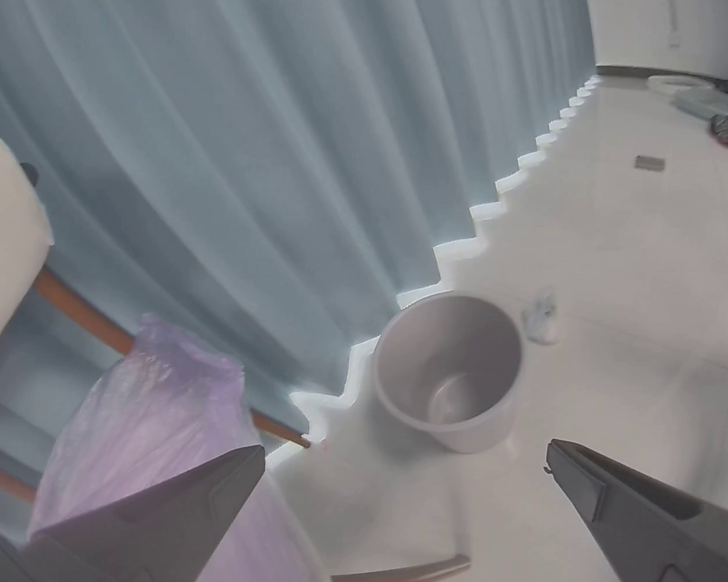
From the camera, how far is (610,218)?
74.2 centimetres

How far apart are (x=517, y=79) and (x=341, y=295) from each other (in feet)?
3.190

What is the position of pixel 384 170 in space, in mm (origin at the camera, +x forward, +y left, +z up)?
(558, -36, 232)

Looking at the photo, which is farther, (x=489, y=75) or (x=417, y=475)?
(x=489, y=75)

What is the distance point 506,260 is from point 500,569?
0.753 metres

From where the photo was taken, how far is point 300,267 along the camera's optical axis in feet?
1.794

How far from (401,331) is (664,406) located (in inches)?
21.05

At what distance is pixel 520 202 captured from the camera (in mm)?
970

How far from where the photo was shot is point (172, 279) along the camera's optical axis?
1.314 ft

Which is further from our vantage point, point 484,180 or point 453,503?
point 484,180

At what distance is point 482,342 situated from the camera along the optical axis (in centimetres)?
47.6

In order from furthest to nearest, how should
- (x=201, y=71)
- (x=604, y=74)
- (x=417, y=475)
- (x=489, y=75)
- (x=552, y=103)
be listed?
(x=604, y=74) > (x=552, y=103) > (x=489, y=75) > (x=417, y=475) > (x=201, y=71)

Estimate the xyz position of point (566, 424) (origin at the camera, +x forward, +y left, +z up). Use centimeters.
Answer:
(46.2, -38.0, -25.5)

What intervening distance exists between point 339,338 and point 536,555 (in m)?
0.569

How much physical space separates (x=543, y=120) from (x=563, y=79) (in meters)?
0.361

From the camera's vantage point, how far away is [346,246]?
0.531m

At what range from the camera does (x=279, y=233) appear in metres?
0.499

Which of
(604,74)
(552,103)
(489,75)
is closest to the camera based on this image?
(489,75)

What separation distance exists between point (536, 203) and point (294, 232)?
862 mm

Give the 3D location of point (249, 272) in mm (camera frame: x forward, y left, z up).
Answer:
(472, 183, 30)

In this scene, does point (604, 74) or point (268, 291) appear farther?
point (604, 74)

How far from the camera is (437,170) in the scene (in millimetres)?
693

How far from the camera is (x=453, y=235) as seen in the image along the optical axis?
0.821 meters
